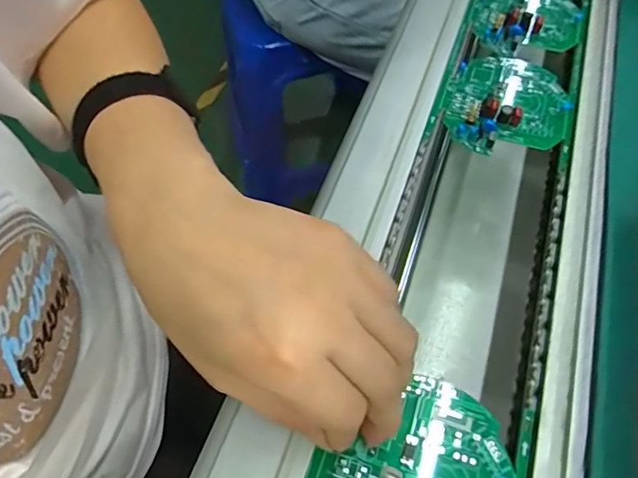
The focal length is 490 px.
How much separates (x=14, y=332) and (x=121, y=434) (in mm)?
137

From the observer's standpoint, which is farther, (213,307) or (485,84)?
(485,84)

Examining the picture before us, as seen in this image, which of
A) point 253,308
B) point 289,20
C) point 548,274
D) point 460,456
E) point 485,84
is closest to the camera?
point 253,308

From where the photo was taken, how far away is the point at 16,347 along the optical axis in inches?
8.55

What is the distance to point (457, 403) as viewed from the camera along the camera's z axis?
24.2 cm

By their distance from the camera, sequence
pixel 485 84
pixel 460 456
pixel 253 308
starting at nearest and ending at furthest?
pixel 253 308
pixel 460 456
pixel 485 84

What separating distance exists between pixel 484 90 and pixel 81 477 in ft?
1.21

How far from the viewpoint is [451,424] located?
23.7 cm

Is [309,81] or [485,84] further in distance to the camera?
[309,81]

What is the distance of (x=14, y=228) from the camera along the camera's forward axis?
0.689ft

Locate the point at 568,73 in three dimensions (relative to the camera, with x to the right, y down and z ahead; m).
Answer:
(0.194, -0.129, 0.376)

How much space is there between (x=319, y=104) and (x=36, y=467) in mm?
1248

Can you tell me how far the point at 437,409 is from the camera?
241 mm

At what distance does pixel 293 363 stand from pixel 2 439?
170mm

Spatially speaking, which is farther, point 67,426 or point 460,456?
point 67,426

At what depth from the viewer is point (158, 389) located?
1.151 ft

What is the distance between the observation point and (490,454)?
9.01 inches

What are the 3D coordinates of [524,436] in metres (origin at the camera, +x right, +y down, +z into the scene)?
(0.098, 0.094, 0.233)

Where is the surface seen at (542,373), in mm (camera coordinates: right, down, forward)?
(115, 69, 249)

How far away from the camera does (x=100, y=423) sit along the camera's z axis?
308 mm

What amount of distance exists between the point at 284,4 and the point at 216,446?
66.5 cm

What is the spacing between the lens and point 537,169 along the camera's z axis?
17.38 inches

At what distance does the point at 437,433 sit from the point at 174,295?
141 mm
